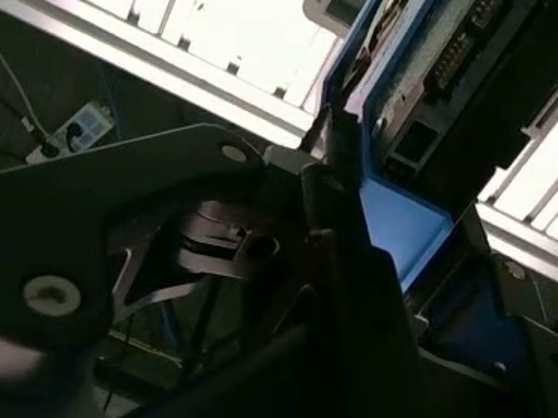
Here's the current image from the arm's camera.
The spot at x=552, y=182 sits 18.7 in from the camera.
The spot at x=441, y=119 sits 4.4 in from the camera.
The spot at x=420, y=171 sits 4.6 in from the camera.
